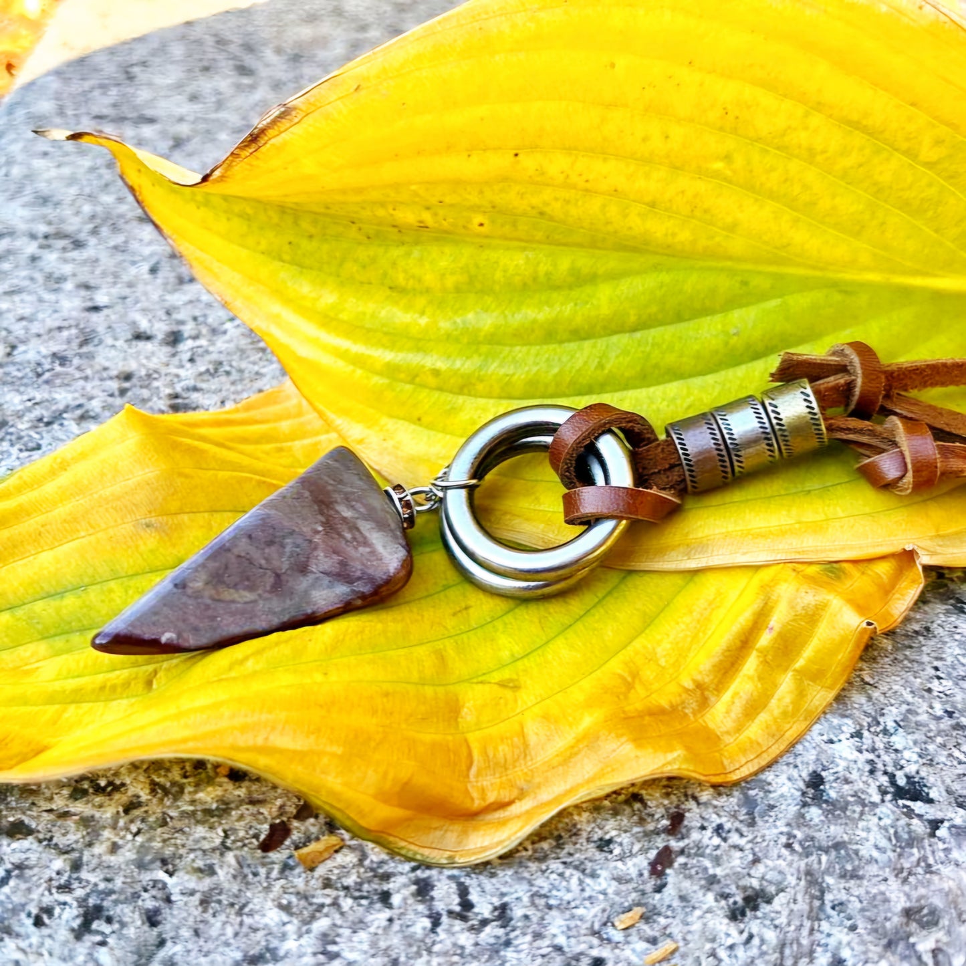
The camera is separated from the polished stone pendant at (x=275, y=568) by 0.19 meters.
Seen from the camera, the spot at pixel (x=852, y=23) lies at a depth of 0.19 meters.
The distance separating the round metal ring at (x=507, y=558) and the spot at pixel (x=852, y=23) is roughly 0.08 meters.
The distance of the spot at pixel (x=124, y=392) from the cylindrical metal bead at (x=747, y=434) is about 0.10 meters.
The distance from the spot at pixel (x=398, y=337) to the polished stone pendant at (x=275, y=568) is 0.04 meters.
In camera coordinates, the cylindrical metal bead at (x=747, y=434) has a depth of 0.19 meters.
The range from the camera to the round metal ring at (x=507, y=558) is 0.19 meters.
